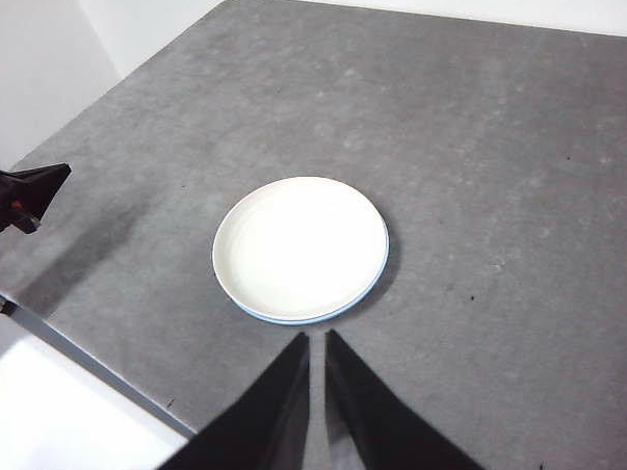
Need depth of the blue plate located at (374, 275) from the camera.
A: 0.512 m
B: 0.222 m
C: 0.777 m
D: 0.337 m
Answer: A: 0.512 m
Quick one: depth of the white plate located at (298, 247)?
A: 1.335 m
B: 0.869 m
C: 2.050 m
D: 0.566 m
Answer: D: 0.566 m
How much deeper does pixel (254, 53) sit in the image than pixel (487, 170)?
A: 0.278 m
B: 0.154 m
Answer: A: 0.278 m
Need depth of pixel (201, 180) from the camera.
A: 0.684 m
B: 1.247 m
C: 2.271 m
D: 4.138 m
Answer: A: 0.684 m
